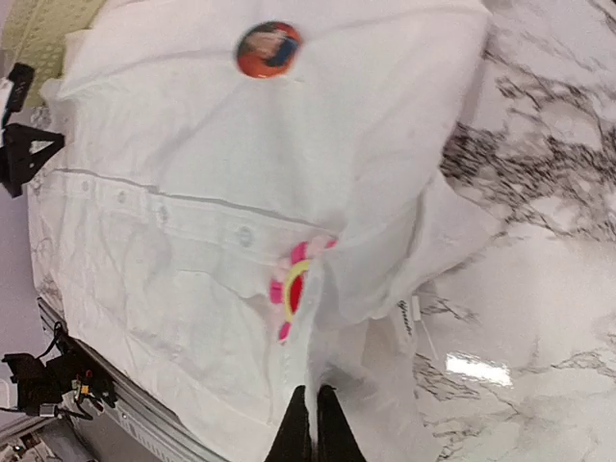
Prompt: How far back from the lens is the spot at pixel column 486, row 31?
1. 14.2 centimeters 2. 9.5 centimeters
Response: 1

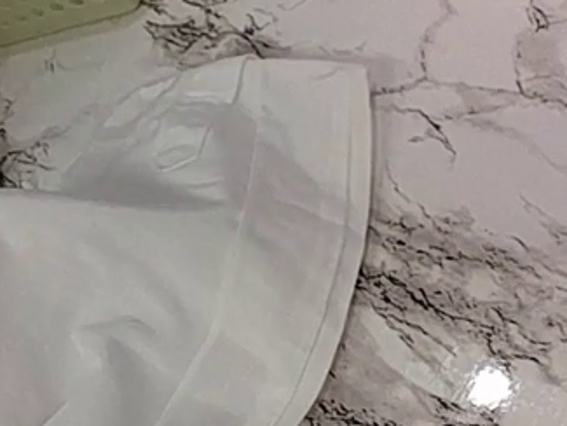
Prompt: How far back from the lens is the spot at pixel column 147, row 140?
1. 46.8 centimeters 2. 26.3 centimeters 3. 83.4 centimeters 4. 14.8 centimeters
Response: 2

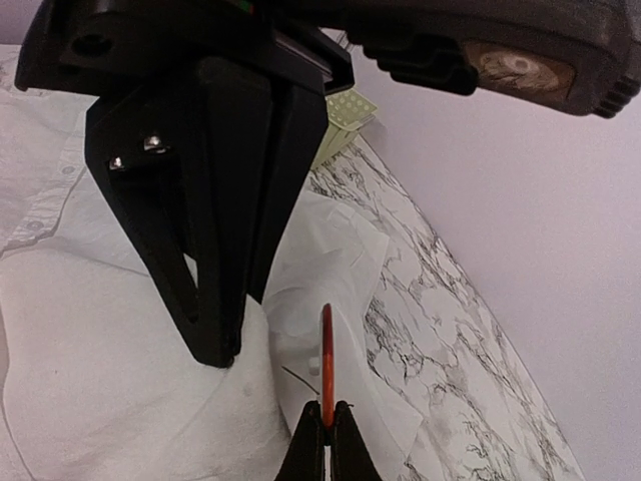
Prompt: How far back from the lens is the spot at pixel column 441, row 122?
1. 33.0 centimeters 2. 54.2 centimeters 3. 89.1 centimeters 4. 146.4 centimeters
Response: 2

